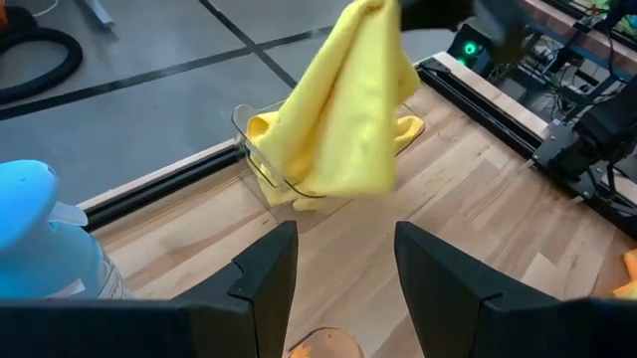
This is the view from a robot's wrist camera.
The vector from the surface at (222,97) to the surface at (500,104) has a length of 148.4 centimeters.
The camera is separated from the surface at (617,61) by 131.8 centimeters.
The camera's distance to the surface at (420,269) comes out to 8.4 centimeters.
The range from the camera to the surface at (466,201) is 56.3 centimeters.
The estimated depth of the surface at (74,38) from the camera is 178.1 centimeters.
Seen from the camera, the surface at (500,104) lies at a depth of 77.7 centimeters.
